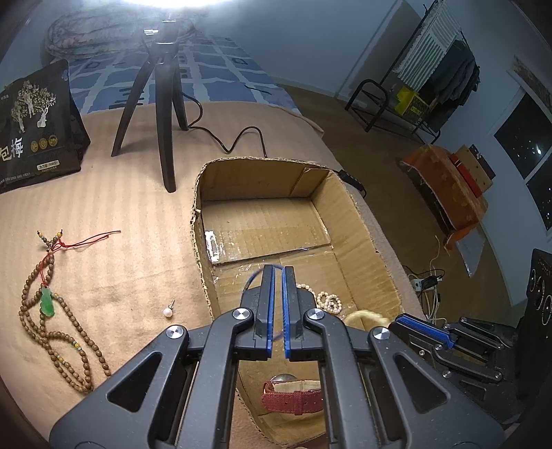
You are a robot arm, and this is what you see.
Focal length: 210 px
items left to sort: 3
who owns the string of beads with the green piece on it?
i can't tell who owns it from the photo.

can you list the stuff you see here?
there's a cardboard box, a beaded necklace, a pearl earring, a black tripod, a black bag, a red strap, a bed and some hanging clothes.

please estimate depth for point x=374, y=342
I need it in cm. Round it.
6 cm

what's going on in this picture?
a black gripper is reaching over an open cardboard box with some jewelry in it, on a tan surface that also holds a beaded necklace and a small tripod, with a room in the background.

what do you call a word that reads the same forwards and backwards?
it's called a palindrome.

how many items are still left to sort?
3 items

